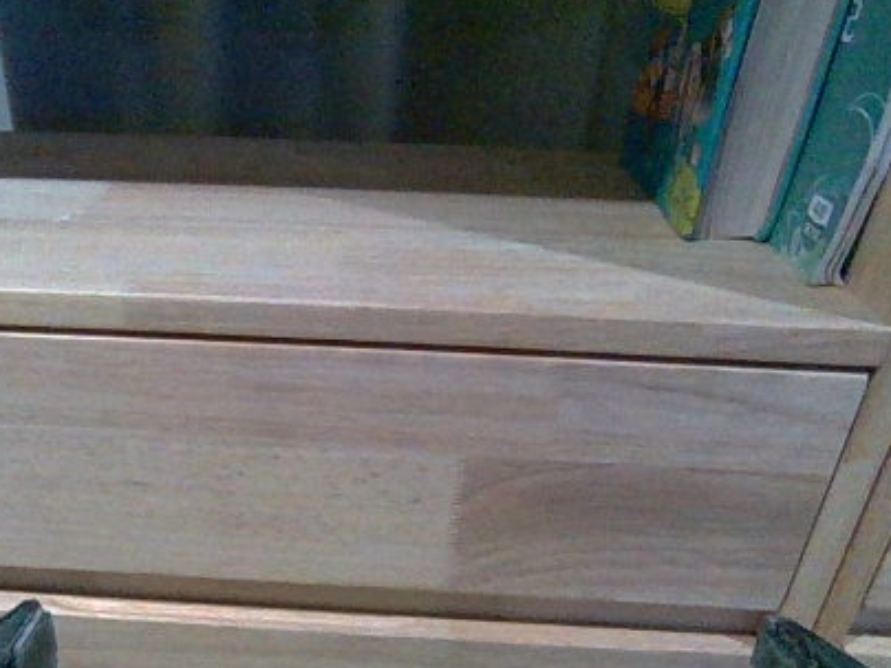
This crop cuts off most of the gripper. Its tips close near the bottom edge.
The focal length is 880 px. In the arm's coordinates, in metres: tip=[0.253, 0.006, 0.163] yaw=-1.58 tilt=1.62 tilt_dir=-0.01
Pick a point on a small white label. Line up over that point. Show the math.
Small white label: at (825, 210)
Spot straight below the gripper: below the image
Gap right in the image ≈ 0.218 m
Gap up in the image ≈ 0.317 m
Image right, in the arm's axes = (cos(yaw), sin(yaw)) = (cos(-1.58), sin(-1.58)) = (-0.009, -1.000)
Image up, in the arm's axes = (-sin(yaw), cos(yaw)) = (1.000, -0.009)
Move = gap right · image right + gap up · image up = 0.218 · (-0.009, -1.000) + 0.317 · (1.000, -0.009) = (0.315, -0.221) m
Target = tip + move = (0.253, 0.006) + (0.315, -0.221) = (0.568, -0.215) m
Distance to move = √(0.315² + (-0.221)²) = 0.385 m
Lined up before moving (within 0.02 m)? 0.385 ≥ 0.02, so no
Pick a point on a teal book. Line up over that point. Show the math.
Teal book: at (700, 71)
Spot straight below the gripper: below the image
Gap right in the image ≈ 0.183 m
Gap up in the image ≈ 0.402 m
Image right, in the arm's axes = (cos(yaw), sin(yaw)) = (cos(-1.58), sin(-1.58)) = (-0.009, -1.000)
Image up, in the arm's axes = (-sin(yaw), cos(yaw)) = (1.000, -0.009)
Move = gap right · image right + gap up · image up = 0.183 · (-0.009, -1.000) + 0.402 · (1.000, -0.009) = (0.400, -0.187) m
Target = tip + move = (0.253, 0.006) + (0.400, -0.187) = (0.653, -0.181) m
Distance to move = √(0.400² + (-0.187)²) = 0.442 m
Lined up before moving (within 0.02 m)? 0.442 ≥ 0.02, so no
